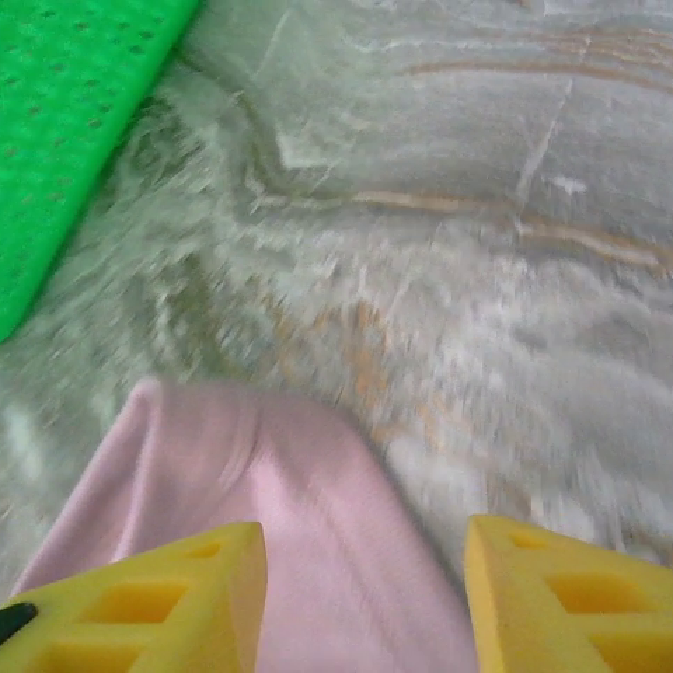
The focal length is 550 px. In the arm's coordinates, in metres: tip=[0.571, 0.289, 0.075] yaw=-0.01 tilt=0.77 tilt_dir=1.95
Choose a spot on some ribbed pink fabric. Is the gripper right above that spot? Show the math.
Ribbed pink fabric: at (240, 456)
Where the gripper would land: (437, 521)
Offset right in the picture ≈ -0.059 m
Offset up in the picture ≈ 0.018 m
Picture right, in the arm's axes = (cos(yaw), sin(yaw)) = (cos(-0.01), sin(-0.01)) = (1.000, -0.010)
Picture up, in the arm's axes = (-sin(yaw), cos(yaw)) = (0.010, 1.000)
Move = offset right · picture right + offset up · picture up = -0.059 · (1.000, -0.010) + 0.018 · (0.010, 1.000) = (-0.059, 0.019) m
New position = tip + move = (0.571, 0.289) + (-0.059, 0.019) = (0.512, 0.308) m
Distance to move = √((-0.059)² + 0.019²) = 0.062 m
Lined up (within 0.02 m)? 0.062 ≥ 0.02, so no
